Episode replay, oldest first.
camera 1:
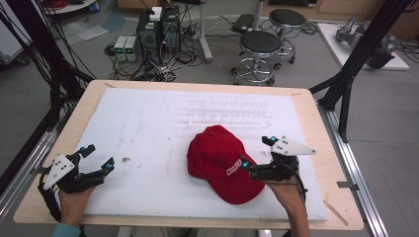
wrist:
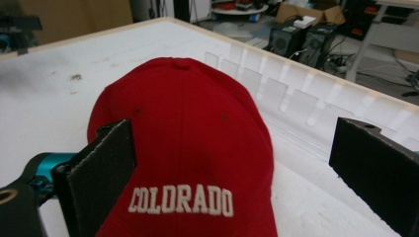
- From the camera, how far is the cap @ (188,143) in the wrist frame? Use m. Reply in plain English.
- It's roughly 0.153 metres from the lens.
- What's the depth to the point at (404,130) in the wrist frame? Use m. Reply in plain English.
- About 0.226 metres from the camera.
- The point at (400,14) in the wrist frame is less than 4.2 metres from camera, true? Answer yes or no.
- yes
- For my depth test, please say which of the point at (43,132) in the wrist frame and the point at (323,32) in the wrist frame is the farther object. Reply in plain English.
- That would be the point at (323,32) in the wrist frame.
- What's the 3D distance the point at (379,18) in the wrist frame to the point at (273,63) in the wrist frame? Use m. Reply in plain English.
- Just about 1.659 metres.
